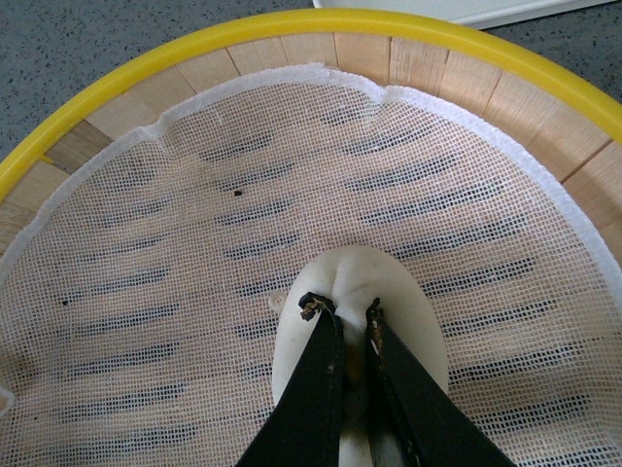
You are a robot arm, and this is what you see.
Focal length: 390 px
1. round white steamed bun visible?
yes
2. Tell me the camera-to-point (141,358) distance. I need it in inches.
5.1 inches
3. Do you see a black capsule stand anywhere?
no
